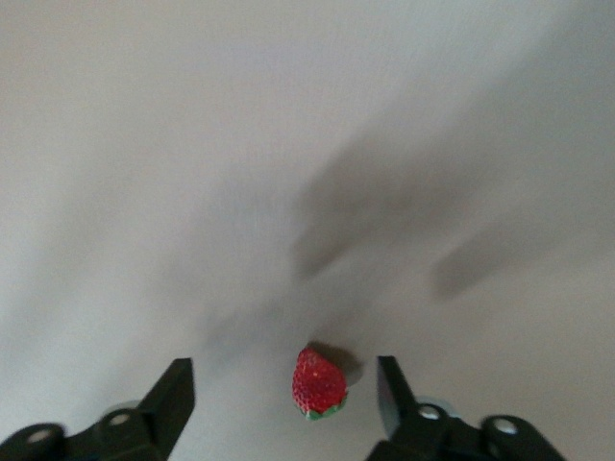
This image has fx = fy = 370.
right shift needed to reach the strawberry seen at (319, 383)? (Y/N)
Y
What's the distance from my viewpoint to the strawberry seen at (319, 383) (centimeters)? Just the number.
20.1
